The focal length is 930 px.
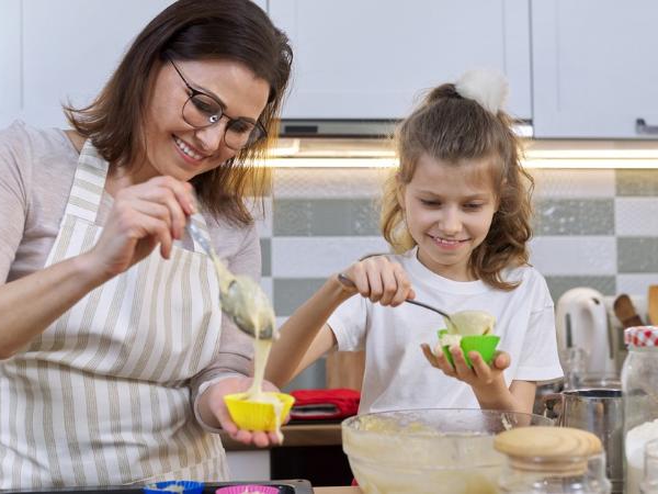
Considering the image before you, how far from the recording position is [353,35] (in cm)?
239

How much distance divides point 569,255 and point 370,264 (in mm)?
1626

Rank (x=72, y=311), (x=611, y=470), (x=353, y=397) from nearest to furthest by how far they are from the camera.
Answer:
1. (x=611, y=470)
2. (x=72, y=311)
3. (x=353, y=397)

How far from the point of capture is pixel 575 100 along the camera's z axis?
243 centimetres

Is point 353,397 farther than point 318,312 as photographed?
Yes

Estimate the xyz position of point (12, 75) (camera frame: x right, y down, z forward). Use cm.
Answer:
(-77, -42, 230)

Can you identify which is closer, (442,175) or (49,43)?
(442,175)

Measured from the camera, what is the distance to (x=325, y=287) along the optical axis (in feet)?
4.59

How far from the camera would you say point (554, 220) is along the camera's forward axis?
278cm

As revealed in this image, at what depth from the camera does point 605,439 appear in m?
1.03

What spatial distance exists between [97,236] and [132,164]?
0.46 ft

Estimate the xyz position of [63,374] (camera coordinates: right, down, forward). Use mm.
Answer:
(-388, 186, 1367)

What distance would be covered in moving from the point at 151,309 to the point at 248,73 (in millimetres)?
389

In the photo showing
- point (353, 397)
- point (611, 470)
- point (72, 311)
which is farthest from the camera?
point (353, 397)

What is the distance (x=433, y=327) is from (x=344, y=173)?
1.14 meters

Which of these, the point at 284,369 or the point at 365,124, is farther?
the point at 365,124

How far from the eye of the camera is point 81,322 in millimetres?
1348

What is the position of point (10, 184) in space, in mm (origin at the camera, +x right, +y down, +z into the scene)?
(-452, -88, 1330)

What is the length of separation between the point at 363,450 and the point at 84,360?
517mm

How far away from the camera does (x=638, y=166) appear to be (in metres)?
2.80

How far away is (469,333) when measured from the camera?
4.27 ft

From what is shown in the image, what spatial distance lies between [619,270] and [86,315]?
189 centimetres

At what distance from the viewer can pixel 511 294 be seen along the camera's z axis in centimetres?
168
